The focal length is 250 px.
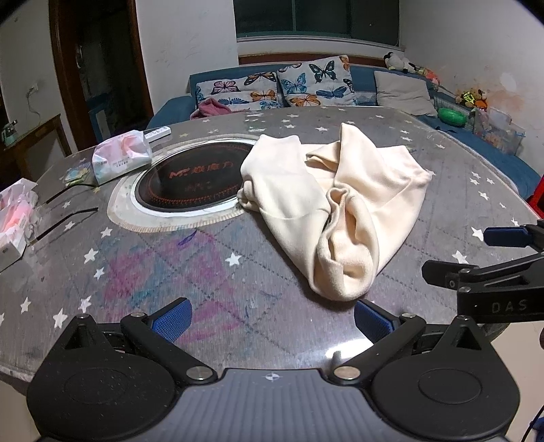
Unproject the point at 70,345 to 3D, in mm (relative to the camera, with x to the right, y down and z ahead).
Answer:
(-76, 40, 65)

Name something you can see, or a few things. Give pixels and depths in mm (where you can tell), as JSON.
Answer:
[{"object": "remote", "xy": [156, 133], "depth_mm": 543}, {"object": "cream garment", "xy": [326, 201], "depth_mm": 240}, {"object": "round hotplate", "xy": [190, 180], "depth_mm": 380}, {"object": "white box", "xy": [14, 221]}, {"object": "blue sofa", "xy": [493, 150]}, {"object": "grey star-patterned table", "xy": [170, 272], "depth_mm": 238}]

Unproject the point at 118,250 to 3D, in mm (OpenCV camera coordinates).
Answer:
(-188, 14, 265)

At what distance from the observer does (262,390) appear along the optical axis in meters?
0.054

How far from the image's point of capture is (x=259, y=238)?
268 millimetres

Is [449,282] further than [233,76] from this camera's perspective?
No

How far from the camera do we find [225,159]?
0.427 meters

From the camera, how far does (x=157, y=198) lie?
1.150ft

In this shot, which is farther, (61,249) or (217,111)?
(217,111)

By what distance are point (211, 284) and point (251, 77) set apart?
6.151ft

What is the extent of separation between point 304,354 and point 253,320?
5.0 cm

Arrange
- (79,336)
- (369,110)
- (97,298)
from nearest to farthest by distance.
(79,336) → (97,298) → (369,110)

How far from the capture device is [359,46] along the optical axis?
6.629 ft

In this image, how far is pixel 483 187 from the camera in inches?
13.14

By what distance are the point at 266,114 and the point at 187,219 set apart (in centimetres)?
44.9

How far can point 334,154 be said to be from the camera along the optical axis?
35.3cm

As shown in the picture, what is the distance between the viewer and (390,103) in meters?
1.773

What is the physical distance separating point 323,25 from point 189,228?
9.804 ft
